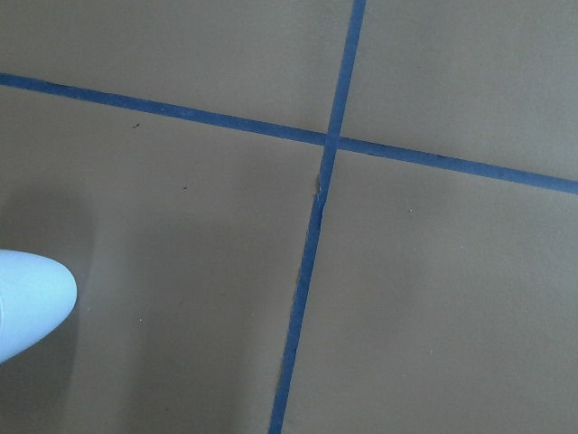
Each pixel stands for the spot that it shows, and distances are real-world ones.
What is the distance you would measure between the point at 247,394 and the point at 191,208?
0.512ft

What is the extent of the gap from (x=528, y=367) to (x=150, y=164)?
345 millimetres

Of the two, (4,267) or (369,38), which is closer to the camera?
(4,267)

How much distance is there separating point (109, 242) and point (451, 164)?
28.4 centimetres

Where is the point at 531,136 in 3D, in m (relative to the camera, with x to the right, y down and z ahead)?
(0.195, -0.064, 0.338)

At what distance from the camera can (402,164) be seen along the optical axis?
0.338 meters

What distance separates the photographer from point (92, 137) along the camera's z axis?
0.343m

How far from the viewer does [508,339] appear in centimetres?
33.2

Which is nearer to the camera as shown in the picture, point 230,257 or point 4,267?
point 4,267

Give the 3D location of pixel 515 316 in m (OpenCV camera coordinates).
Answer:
(0.180, 0.080, 0.333)

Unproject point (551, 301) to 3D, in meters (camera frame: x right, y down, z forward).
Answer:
(0.209, 0.069, 0.333)

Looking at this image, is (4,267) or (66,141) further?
(66,141)

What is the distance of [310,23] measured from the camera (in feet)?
1.127

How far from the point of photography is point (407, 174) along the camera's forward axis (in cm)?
33.8

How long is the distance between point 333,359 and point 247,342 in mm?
70

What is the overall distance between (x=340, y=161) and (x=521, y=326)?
19.5cm

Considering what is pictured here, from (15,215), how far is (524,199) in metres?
0.413

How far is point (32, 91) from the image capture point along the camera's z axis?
0.345 meters

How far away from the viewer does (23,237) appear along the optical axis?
341mm

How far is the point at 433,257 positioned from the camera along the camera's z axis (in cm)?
33.5

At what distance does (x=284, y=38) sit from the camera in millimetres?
344
